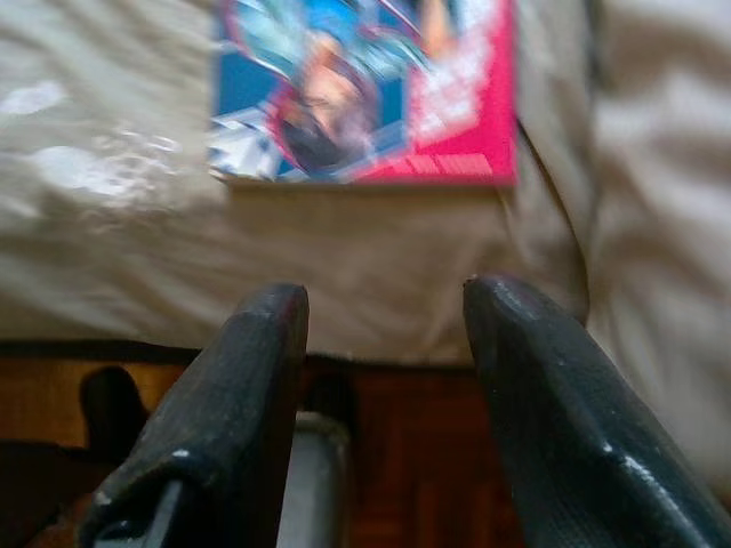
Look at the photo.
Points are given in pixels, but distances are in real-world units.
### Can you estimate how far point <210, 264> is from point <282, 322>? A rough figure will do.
My estimate is 0.18 m.

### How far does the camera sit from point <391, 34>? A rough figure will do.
Maybe 0.21 m.

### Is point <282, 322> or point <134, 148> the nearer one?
Pretty sure it's point <282, 322>.

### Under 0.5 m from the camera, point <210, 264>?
yes

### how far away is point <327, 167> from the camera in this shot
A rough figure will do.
The camera is 0.22 m from point <327, 167>.

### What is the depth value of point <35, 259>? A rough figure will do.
0.24 m from the camera.

